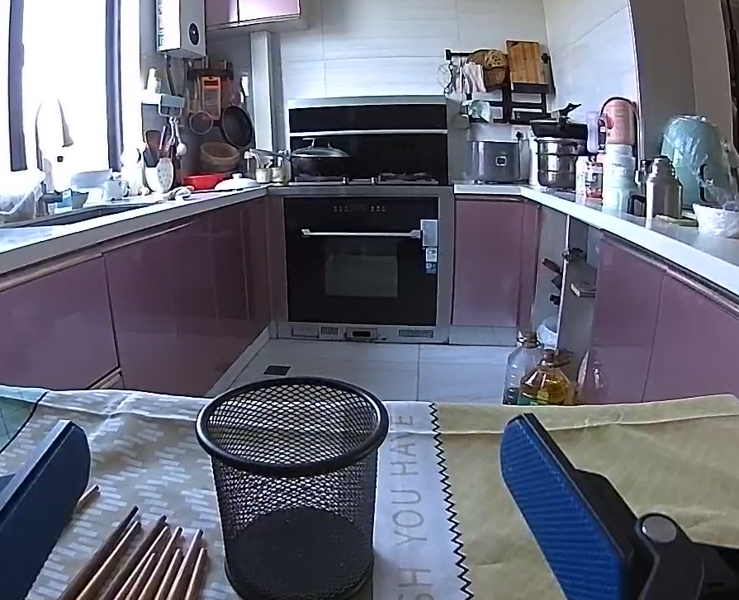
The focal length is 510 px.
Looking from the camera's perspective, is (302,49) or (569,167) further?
(302,49)

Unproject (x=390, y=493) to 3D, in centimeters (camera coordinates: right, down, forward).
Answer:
(1.6, 12.8, 31.8)

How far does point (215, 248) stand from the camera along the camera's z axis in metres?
1.888

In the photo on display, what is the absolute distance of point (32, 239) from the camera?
0.886 metres

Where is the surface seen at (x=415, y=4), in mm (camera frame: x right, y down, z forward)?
(327, -1717, 2610)

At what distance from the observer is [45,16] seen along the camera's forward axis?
155.1 centimetres

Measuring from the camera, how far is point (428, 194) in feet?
7.770

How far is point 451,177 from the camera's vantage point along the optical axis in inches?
109.94

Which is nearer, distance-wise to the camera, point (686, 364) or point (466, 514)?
point (466, 514)

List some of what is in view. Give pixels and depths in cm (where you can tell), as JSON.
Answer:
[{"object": "oven", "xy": [362, 257], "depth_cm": 249.3}, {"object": "black mesh cup", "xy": [293, 496]}]

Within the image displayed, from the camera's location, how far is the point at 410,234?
2.426 metres

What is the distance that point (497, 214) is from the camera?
7.730 ft

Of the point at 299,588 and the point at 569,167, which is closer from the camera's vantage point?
the point at 299,588

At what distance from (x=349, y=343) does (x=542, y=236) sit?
43.15 inches

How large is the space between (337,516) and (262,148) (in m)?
2.890

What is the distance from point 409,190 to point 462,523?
2.192 meters

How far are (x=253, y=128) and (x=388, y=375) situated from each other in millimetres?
1696

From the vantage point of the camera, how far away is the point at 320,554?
21.4cm
